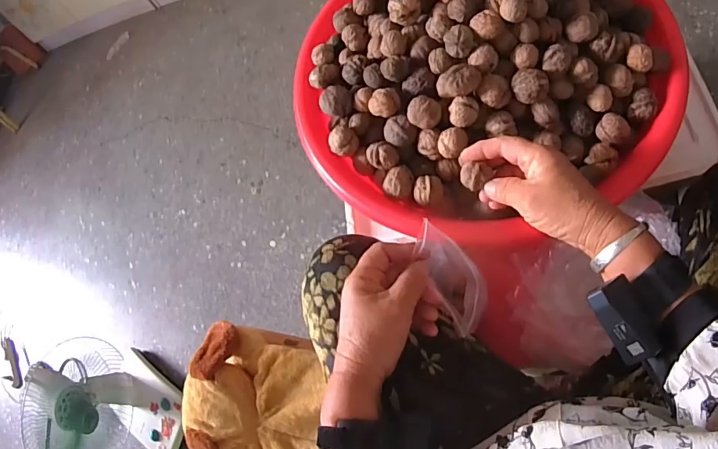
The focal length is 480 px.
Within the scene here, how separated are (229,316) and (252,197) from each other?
0.29m

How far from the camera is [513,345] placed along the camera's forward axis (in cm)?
52.9

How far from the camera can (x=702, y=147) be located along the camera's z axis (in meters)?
0.54

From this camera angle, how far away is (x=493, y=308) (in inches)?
21.94

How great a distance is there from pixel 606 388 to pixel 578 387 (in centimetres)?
3.3

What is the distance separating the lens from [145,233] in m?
1.33

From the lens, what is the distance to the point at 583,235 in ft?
1.19

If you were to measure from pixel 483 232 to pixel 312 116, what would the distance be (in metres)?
0.24

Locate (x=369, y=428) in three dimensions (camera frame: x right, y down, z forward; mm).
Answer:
(1, 167, 374)

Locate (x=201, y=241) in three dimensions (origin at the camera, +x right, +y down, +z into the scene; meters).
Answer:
(-0.416, 0.047, 1.217)

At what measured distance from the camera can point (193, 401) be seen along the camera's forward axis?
0.62 metres

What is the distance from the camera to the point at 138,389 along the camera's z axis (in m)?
1.11

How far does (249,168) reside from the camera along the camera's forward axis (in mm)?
1213

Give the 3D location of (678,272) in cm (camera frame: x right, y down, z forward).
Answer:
(25.1, 4.4, 32.2)

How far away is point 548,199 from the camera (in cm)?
37.2

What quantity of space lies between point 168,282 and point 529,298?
3.259 ft

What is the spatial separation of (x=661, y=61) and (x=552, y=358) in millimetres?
378
